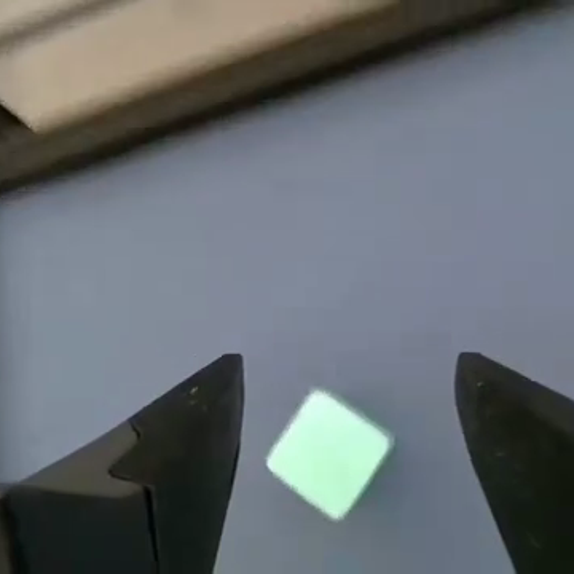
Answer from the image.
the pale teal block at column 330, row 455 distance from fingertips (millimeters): 61
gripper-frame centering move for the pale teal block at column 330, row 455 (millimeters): left 1 and down 48
